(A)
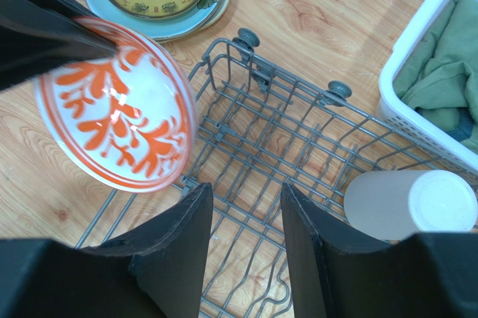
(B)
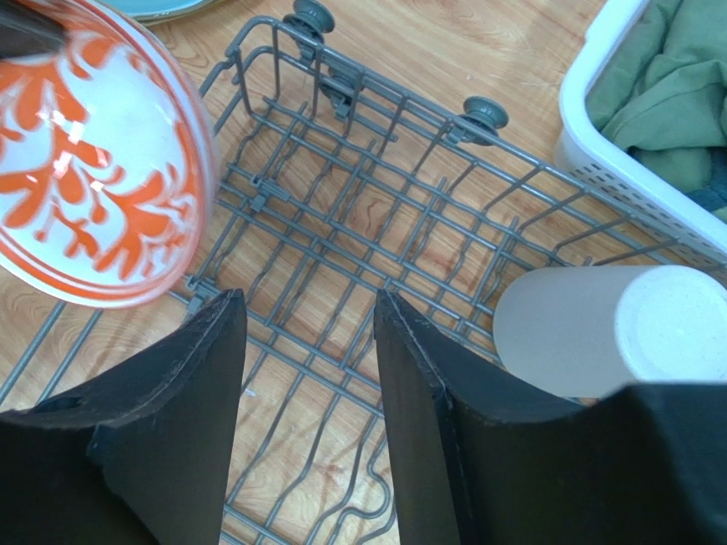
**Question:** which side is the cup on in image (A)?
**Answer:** right

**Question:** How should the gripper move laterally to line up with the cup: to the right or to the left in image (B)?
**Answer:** right

